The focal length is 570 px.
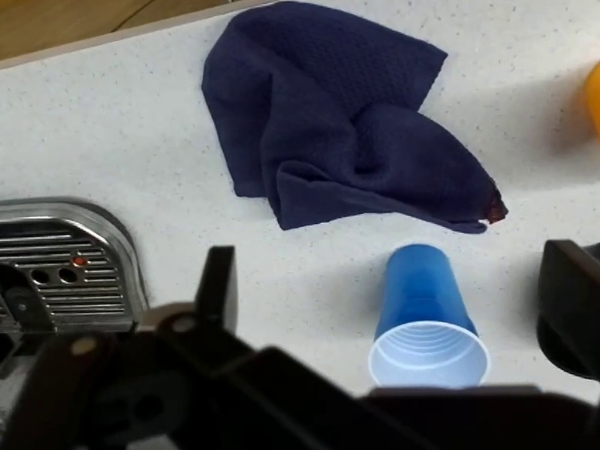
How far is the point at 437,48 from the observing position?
420mm

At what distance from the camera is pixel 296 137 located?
41.8 centimetres

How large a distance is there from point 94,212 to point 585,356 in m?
0.49

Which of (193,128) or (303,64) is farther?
(193,128)

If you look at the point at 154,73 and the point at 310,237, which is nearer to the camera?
the point at 154,73

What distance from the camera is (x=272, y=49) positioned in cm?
42.3

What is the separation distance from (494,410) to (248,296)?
0.51m

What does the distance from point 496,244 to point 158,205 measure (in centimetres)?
31.6

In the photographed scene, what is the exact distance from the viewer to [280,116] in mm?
407

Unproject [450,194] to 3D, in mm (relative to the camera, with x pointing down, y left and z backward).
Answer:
(-24, -120, -459)

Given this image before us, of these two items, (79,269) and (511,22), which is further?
(79,269)

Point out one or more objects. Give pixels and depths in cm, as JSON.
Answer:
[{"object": "crumpled dark blue cloth", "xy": [324, 115], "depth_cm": 42.4}, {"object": "blue cup", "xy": [422, 290], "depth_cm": 46.0}]

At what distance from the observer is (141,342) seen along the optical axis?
11.7 centimetres

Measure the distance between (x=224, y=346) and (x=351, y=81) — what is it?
0.36 m

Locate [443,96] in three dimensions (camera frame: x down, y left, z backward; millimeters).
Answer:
(-100, -111, -443)

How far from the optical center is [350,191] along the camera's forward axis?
1.432 ft

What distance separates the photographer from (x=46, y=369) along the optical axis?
10.1 cm

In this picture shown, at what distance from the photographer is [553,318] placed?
156mm
